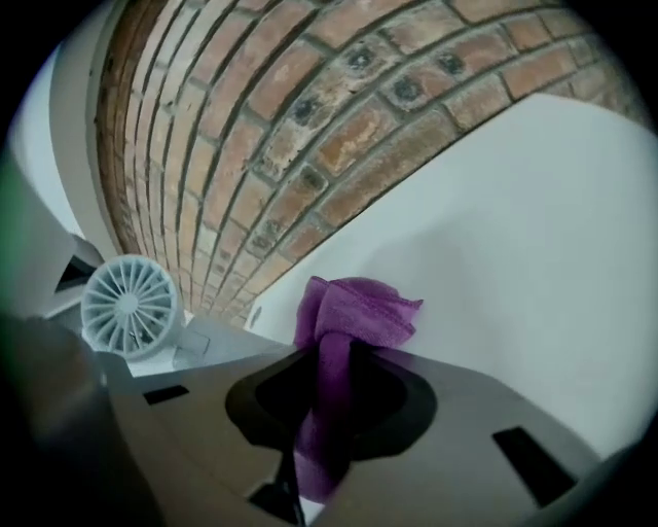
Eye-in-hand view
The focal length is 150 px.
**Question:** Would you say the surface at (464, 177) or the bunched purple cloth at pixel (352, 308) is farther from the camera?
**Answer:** surface at (464, 177)

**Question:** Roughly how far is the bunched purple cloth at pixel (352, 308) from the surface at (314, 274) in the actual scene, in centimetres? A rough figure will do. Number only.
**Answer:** 18

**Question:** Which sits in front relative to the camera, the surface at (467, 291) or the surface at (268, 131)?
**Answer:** surface at (467, 291)

